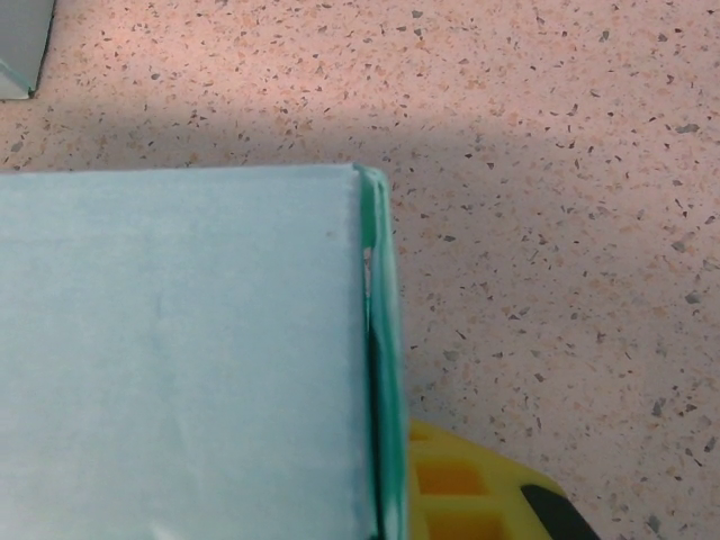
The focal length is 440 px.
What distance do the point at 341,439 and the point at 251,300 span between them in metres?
0.022

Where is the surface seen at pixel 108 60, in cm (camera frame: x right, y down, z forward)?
(-10.8, -9.1, 18.5)

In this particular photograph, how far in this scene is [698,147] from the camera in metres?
0.150

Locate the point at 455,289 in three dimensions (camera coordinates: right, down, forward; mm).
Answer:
(31, 5, 145)

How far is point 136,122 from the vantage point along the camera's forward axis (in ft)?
0.575

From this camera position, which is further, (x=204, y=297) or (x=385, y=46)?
(x=385, y=46)

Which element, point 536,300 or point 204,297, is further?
point 536,300

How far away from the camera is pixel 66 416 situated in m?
0.054

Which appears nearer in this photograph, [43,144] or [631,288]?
[631,288]

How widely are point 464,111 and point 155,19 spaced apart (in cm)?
13.9

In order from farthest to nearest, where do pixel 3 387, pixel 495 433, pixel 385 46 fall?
1. pixel 385 46
2. pixel 495 433
3. pixel 3 387

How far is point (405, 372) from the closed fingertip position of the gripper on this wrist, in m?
0.049

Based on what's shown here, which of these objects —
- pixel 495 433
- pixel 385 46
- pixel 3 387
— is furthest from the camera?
pixel 385 46

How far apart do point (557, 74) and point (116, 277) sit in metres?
0.165

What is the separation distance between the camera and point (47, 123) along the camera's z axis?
180mm

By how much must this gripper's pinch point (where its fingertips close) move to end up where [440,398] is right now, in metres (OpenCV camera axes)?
(0.023, 0.004, 0.044)

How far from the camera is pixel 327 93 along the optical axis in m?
0.170

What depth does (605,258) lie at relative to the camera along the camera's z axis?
14.3 cm

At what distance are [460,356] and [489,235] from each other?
0.042 meters

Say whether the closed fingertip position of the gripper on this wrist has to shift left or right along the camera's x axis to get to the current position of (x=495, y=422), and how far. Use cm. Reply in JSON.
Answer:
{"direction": "right", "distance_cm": 3.9}

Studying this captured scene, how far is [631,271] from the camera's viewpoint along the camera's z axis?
0.141 meters

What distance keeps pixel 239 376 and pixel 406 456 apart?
32 millimetres

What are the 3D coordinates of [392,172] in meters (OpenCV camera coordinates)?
(0.011, -0.037, 0.159)

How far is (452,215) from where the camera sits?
152mm

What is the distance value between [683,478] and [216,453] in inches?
5.38

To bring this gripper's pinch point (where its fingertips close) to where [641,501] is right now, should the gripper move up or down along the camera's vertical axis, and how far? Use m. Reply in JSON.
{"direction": "down", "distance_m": 0.030}

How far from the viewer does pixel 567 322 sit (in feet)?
0.457
